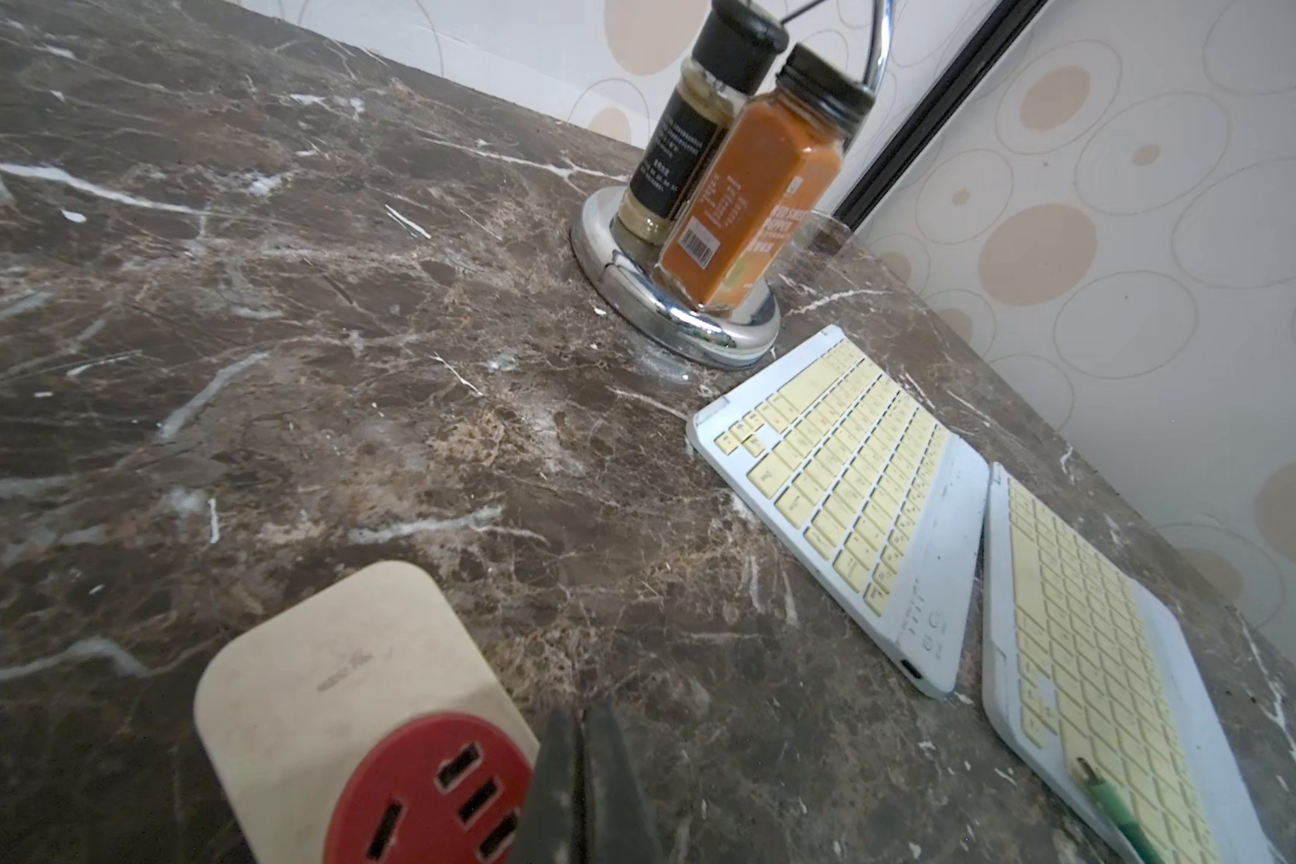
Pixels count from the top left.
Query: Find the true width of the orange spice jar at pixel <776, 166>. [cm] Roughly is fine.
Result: 5
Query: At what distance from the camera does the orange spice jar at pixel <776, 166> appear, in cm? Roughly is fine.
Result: 22
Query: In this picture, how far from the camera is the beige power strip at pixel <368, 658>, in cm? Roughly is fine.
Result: 10
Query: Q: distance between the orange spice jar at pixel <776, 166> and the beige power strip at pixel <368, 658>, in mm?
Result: 236
